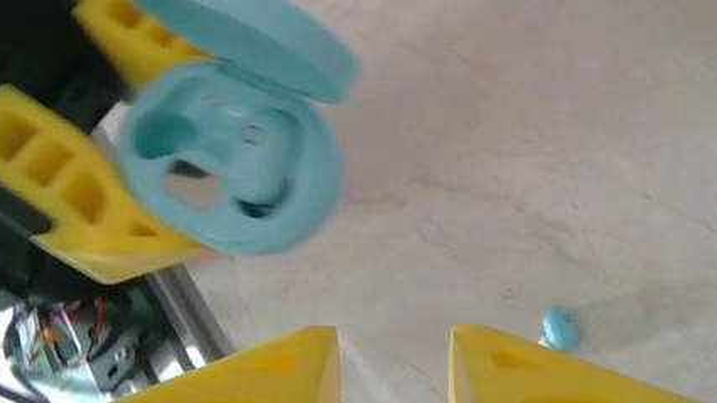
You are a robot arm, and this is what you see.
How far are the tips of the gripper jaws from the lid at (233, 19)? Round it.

About 7 centimetres

